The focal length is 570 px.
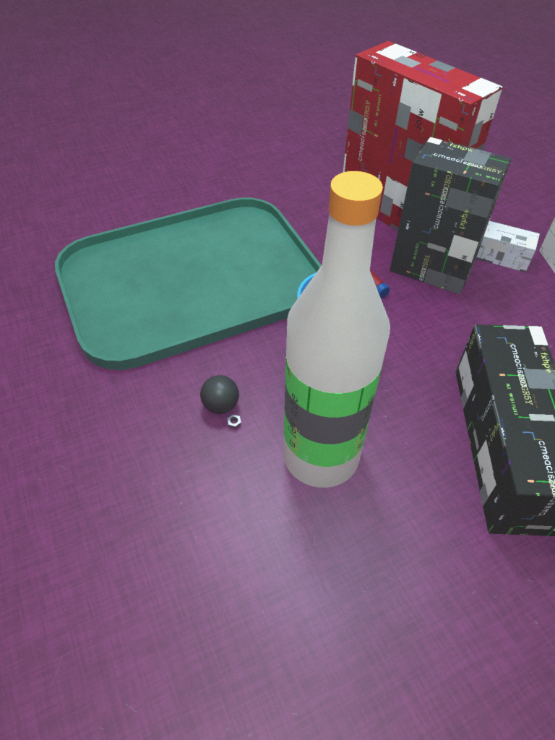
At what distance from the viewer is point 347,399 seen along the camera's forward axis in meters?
0.431

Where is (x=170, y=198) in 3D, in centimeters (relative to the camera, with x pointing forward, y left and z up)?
(83.3, 15.7, 25.2)

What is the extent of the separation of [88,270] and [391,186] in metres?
0.410

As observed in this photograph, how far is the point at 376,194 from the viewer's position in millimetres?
324

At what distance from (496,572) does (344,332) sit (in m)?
0.269

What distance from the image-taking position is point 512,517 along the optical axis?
0.484 metres

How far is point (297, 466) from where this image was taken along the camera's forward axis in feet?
1.732

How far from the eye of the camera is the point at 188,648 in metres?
0.450

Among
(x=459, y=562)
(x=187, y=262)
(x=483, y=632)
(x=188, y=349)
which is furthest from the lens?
(x=187, y=262)

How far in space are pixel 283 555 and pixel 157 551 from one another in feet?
0.363

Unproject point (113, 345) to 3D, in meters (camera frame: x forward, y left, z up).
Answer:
(0.647, 0.187, 0.028)

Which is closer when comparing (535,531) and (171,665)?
(171,665)

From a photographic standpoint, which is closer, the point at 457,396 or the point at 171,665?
the point at 171,665

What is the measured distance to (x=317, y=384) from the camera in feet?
1.377

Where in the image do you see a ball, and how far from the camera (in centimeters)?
(219, 394), 56.3 centimeters

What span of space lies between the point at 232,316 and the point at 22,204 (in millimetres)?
386

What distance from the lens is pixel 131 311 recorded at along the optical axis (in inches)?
26.80

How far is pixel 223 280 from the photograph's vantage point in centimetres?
71.7
